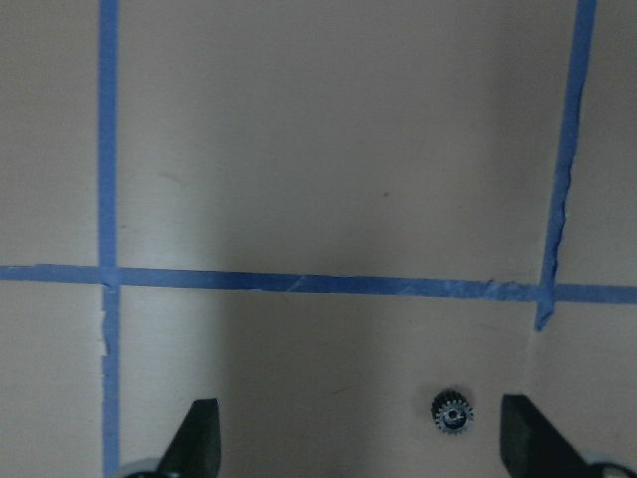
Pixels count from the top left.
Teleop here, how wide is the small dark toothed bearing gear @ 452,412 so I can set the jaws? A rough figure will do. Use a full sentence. In reality, the small dark toothed bearing gear @ 452,412 is 2cm wide.
